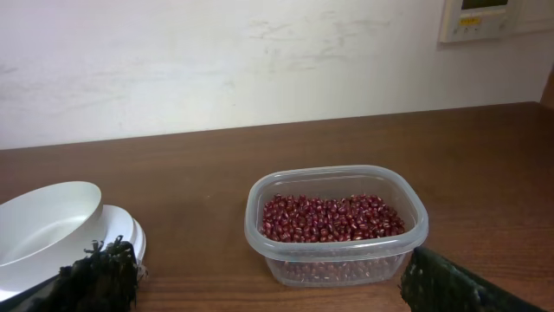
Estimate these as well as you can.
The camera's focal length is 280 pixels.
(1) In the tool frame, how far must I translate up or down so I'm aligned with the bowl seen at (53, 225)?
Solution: Move 0.136 metres down.
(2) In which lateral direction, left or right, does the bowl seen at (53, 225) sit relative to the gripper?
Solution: That's left.
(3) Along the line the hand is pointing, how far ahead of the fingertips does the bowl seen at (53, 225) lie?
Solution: Estimated 0.185 metres.
